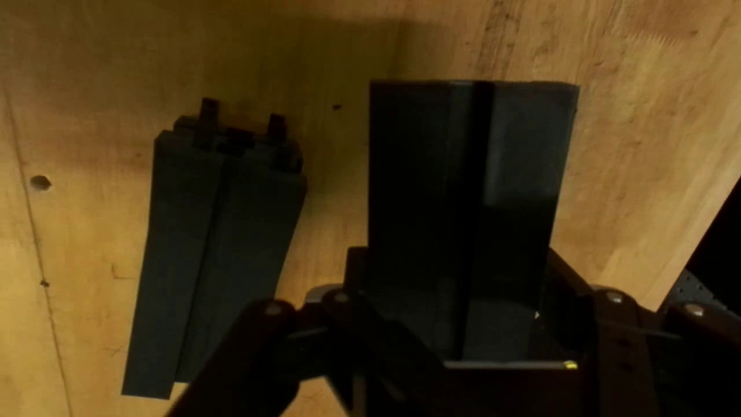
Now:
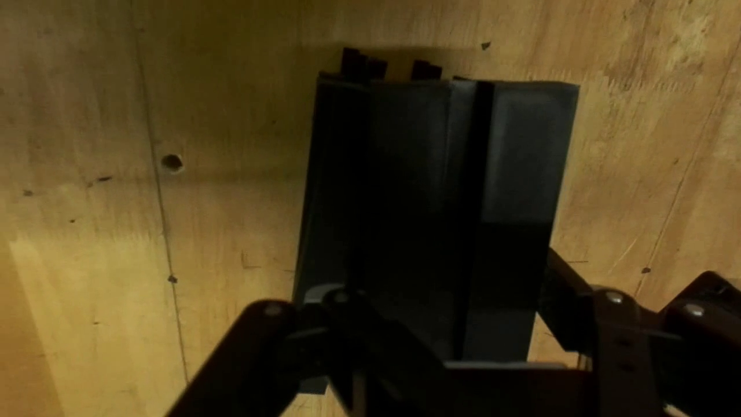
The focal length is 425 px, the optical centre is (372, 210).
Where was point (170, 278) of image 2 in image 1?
[42, 282]
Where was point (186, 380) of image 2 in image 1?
[62, 373]
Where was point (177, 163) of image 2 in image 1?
[46, 183]
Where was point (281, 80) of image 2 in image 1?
[144, 120]
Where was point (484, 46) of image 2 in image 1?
[335, 107]
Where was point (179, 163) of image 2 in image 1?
[48, 183]
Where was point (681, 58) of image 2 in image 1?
hidden
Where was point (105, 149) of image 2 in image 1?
out of view
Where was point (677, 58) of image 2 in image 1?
hidden
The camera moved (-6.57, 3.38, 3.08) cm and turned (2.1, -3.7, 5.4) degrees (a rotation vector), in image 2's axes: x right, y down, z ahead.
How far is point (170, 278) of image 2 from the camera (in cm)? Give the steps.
In image 1: (42, 282)
Lens distortion: small
Without the rotation = (42, 282) rotated by (-2.1, 3.7, -5.4) degrees = (90, 323)
Disparity in x = 90 − 170 = -80 px
Pixels from centre = 90 − 372 = -282 px
Depth = (focal length × move right − pixels from centre × move ahead) ÷ disparity = (425 × (-6.57) − (-282) × 3.08) ÷ (-80) = (-2792.25 − (-868.56)) ÷ (-80) = -1923.69 ÷ (-80) = 24.0 cm
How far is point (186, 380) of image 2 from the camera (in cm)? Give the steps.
In image 1: (62, 373)
Lens distortion: small
Without the rotation = (62, 373) rotated by (-2.1, 3.7, -5.4) degrees = (114, 410)
Disparity in x = 114 − 186 = -72 px
Pixels from centre = 114 − 372 = -258 px
Depth = (focal length × move right − pixels from centre × move ahead) ÷ disparity = (425 × (-6.57) − (-258) × 3.08) ÷ (-72) = (-2792.25 − (-794.64)) ÷ (-72) = -1997.61 ÷ (-72) = 27.7 cm
